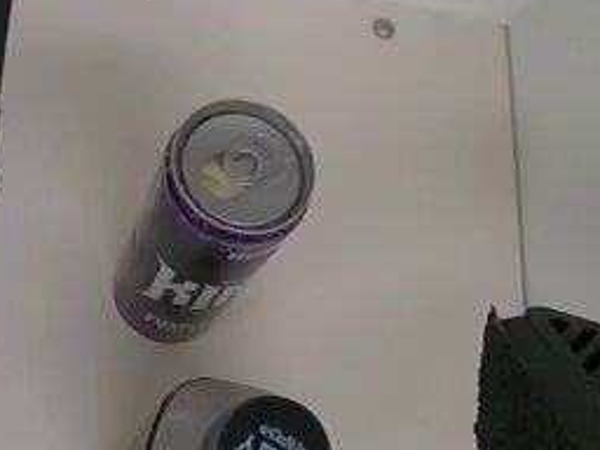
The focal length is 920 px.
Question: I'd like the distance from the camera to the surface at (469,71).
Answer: Around 58.6 centimeters

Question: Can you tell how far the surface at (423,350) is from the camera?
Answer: Around 50.6 centimeters

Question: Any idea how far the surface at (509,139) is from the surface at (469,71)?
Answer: Around 4.9 centimeters

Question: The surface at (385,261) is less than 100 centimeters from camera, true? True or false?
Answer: True

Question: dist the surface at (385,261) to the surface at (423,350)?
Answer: Around 5.3 centimeters

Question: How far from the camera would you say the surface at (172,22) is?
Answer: Around 53.2 centimeters

